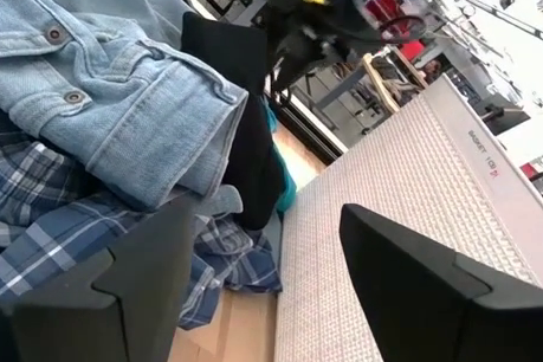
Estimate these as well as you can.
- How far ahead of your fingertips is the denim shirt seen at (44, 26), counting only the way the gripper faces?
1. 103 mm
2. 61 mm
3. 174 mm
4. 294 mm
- 1. 103 mm
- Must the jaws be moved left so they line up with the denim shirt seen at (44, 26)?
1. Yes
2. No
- 1. Yes
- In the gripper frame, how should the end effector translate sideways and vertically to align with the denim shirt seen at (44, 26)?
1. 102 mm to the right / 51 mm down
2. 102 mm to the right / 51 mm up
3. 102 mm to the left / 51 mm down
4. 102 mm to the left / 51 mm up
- 4. 102 mm to the left / 51 mm up
